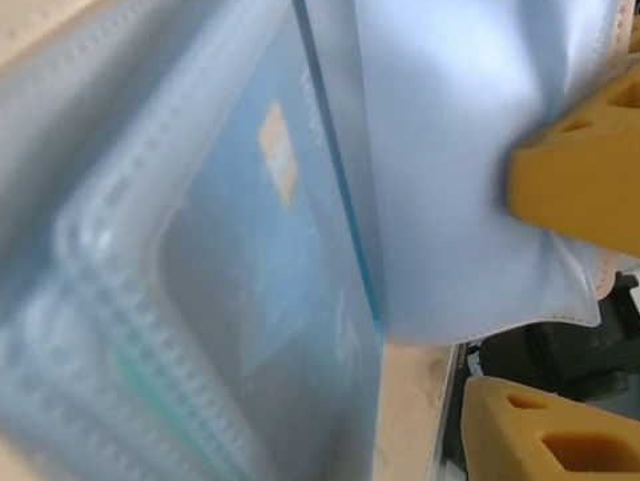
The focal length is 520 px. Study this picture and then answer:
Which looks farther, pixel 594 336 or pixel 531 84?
pixel 594 336

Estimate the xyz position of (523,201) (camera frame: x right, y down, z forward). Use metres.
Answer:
(0.042, -0.008, 0.106)

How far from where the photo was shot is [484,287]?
0.416 feet

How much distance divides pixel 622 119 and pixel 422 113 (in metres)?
0.038

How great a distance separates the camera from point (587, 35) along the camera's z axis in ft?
0.324

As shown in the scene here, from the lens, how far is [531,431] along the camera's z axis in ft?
0.229

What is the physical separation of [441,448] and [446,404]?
0.039 metres

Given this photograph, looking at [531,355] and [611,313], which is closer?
[611,313]

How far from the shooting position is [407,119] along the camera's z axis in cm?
10.6

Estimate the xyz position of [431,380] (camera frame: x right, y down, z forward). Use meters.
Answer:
(0.094, 0.116, 0.436)

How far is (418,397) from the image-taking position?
1.359 ft

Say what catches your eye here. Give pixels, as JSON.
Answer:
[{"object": "clear sleeve", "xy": [471, 96]}]

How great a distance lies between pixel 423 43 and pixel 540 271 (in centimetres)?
6.3

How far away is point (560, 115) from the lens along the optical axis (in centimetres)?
10.7

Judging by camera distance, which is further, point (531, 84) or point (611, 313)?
point (611, 313)

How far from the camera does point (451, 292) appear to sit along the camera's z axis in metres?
0.128

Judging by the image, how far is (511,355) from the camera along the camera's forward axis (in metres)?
0.432

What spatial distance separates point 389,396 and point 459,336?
27.6 cm
